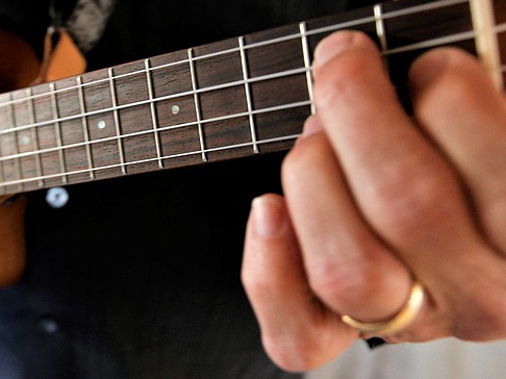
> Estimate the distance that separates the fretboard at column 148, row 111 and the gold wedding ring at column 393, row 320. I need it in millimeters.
Around 102 millimeters
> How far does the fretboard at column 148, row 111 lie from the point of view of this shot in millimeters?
Around 219 millimeters
